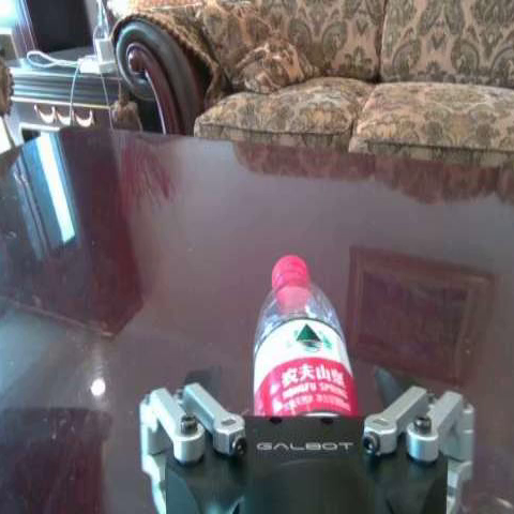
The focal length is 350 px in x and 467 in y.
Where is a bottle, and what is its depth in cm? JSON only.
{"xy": [301, 366], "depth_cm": 18.4}
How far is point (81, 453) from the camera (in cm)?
23.0
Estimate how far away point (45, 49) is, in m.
2.011
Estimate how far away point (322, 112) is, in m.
1.054
